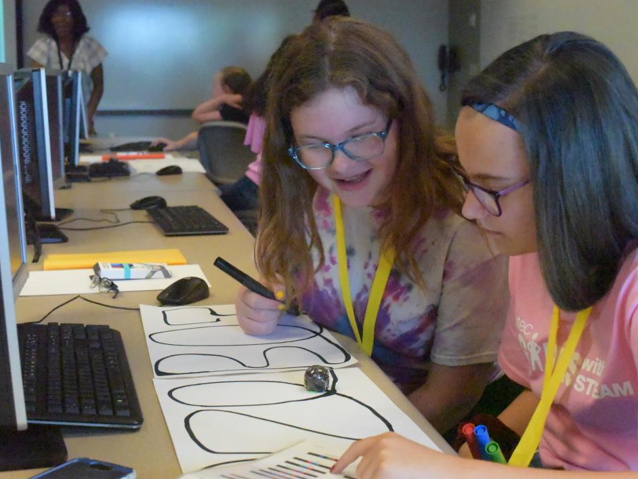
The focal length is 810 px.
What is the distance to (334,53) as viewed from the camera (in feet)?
4.35

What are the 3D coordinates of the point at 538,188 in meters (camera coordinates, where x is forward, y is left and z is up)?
(0.92, -0.25, 0.06)

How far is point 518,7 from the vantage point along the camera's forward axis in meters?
5.51

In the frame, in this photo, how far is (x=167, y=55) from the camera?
6774 mm

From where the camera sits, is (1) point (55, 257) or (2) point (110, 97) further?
(2) point (110, 97)

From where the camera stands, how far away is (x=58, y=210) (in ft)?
7.92

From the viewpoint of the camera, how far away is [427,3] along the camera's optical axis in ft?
22.9

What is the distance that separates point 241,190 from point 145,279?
1.65 metres

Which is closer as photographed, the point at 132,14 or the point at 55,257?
the point at 55,257

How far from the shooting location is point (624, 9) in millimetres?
4054

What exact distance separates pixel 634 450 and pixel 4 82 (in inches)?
40.3

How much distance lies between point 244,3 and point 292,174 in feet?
18.6

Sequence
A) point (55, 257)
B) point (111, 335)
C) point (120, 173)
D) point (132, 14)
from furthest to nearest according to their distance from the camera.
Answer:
point (132, 14) → point (120, 173) → point (55, 257) → point (111, 335)

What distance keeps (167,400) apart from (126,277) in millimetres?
650

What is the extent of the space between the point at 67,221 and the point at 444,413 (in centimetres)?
137

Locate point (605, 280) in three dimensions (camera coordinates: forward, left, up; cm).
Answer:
(95, -34, -5)

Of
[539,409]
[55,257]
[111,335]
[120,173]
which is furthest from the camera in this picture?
[120,173]

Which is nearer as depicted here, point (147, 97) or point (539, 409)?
point (539, 409)

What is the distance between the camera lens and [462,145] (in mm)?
1012

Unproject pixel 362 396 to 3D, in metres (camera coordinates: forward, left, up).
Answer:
(1.09, -0.06, -0.21)

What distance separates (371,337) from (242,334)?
0.23 m

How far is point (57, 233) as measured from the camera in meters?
2.08

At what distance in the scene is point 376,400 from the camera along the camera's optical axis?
1.08 metres
